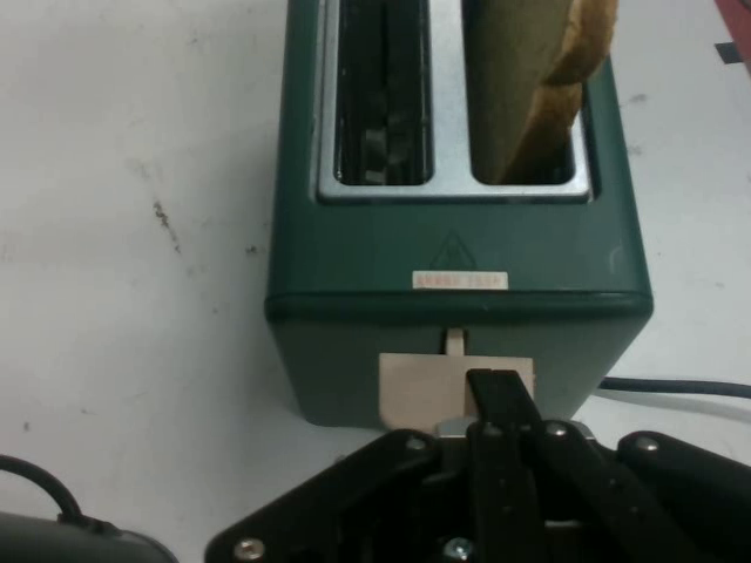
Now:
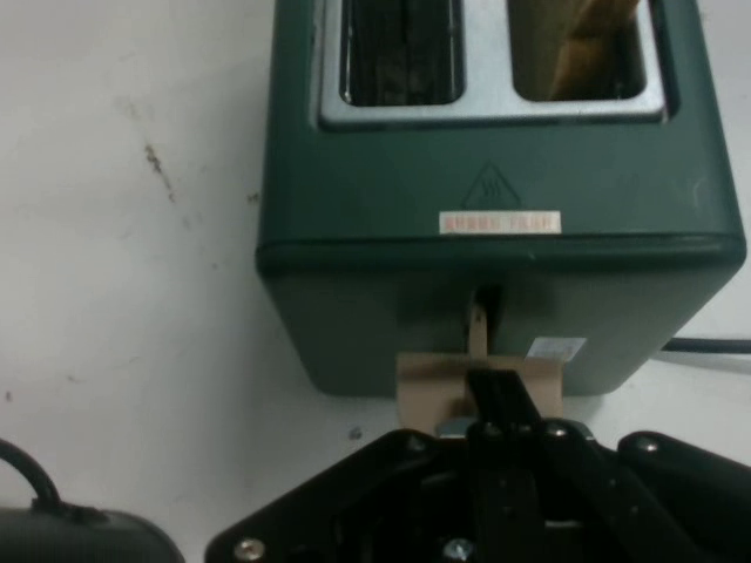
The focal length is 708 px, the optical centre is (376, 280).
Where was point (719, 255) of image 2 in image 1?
[632, 308]
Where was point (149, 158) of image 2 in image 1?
[157, 214]
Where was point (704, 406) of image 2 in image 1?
hidden
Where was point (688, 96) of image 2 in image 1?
[608, 182]
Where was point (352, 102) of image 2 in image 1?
[343, 179]
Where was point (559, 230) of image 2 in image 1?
[506, 287]
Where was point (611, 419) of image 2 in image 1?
hidden
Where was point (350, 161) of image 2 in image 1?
[341, 229]
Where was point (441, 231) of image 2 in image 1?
[414, 286]
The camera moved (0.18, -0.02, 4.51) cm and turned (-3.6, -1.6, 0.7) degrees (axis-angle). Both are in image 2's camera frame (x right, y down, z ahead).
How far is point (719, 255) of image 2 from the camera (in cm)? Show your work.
Match in image 1: (632, 308)
Lens distortion: small
Without the rotation = (632, 308) rotated by (3.6, 1.6, -0.7) degrees = (655, 260)
Parallax in x = 655 - 719 = -64 px
Pixels from centre = 655 - 376 = 279 px
Depth = (focal length * move right - pixels from centre * move ahead) / parallax = (708 * 0.18 - 279 * 4.51) / (-64) = (127.44 - 1258.29) / (-64) = -1130.85 / (-64) = 17.7 cm
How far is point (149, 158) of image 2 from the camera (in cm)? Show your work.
Match in image 1: (157, 214)
Lens distortion: small
Without the rotation = (157, 214) rotated by (3.6, 1.6, -0.7) degrees = (176, 172)
Parallax in x = 176 - 149 = 27 px
Pixels from centre = 176 - 376 = -200 px
Depth = (focal length * move right - pixels from centre * move ahead) / parallax = (708 * 0.18 - (-200) * 4.51) / 27 = (127.44 - (-902)) / 27 = 1029.44 / 27 = 38.1 cm
